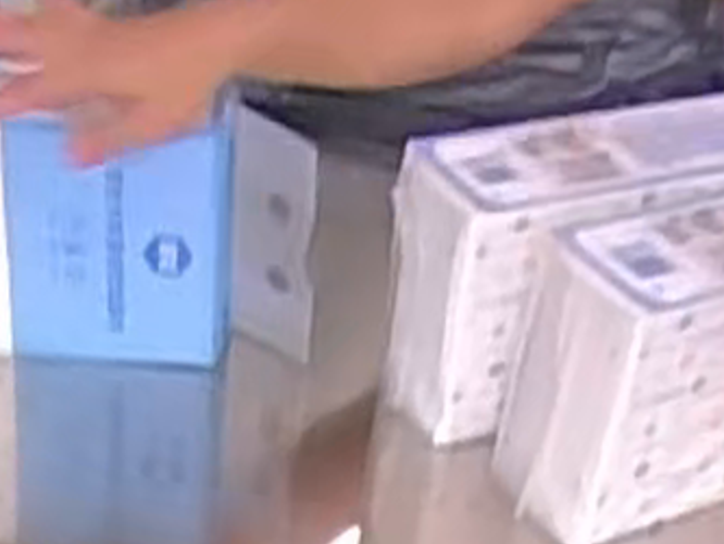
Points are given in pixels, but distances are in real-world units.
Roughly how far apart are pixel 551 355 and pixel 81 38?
11.88 inches

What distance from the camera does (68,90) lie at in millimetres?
945

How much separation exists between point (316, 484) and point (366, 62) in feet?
0.92

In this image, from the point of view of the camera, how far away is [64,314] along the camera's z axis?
999 millimetres

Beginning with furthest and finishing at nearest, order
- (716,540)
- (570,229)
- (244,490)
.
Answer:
(244,490) → (716,540) → (570,229)

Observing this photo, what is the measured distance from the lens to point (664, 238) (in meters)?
0.92

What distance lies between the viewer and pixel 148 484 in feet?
3.57

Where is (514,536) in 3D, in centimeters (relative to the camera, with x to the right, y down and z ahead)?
(8.5, 14.7, 95.9)

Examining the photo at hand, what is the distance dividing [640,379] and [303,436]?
0.28 m

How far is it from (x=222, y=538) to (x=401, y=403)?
17.7 centimetres

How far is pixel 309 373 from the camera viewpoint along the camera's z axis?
3.552ft

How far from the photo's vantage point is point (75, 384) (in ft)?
3.38

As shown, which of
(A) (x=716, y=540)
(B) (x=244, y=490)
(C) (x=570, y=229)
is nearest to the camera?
(C) (x=570, y=229)

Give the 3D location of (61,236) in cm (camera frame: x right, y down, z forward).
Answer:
(-16.8, -2.0, 96.3)

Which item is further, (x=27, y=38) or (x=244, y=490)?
(x=244, y=490)

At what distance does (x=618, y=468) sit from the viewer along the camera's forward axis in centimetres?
92.0

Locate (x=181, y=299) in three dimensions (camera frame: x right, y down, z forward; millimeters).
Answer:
(-106, 16, 1009)

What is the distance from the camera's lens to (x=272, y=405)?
1.08m

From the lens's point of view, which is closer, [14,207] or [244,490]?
[14,207]

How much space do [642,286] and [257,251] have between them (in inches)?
9.41

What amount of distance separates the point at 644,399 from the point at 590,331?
4.6cm

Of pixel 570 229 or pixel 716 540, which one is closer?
pixel 570 229

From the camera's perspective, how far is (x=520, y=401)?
36.82 inches
